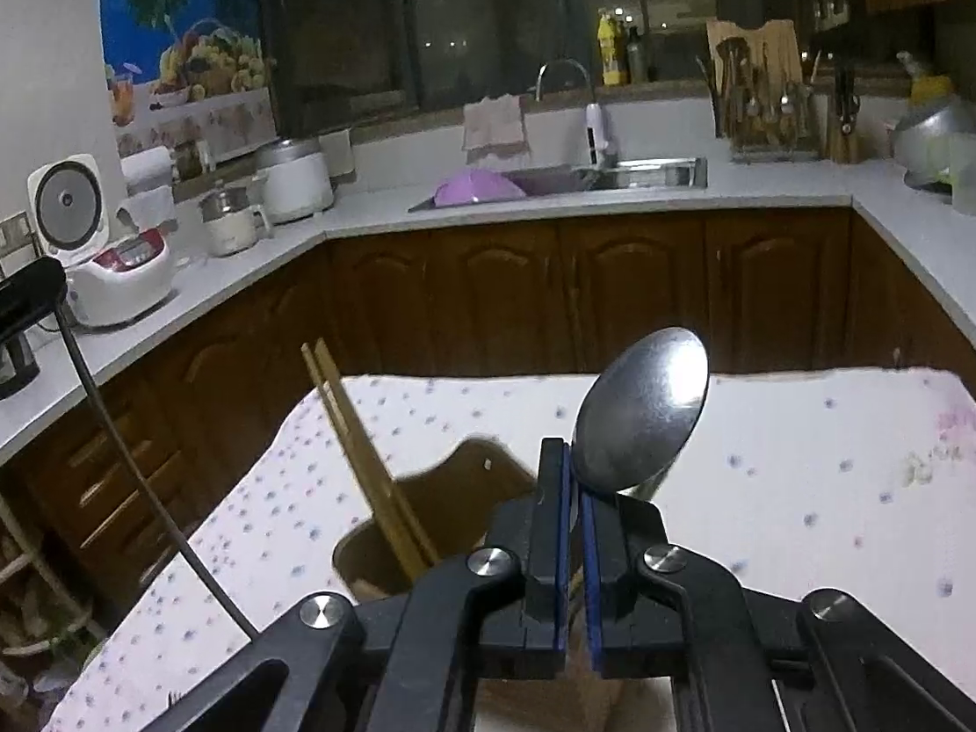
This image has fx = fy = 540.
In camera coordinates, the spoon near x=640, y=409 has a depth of 102 millimeters.
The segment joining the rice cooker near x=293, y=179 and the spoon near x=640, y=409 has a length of 1806 millimeters.
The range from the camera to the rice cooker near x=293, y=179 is 1590 millimeters.
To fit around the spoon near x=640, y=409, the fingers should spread 37 millimeters.
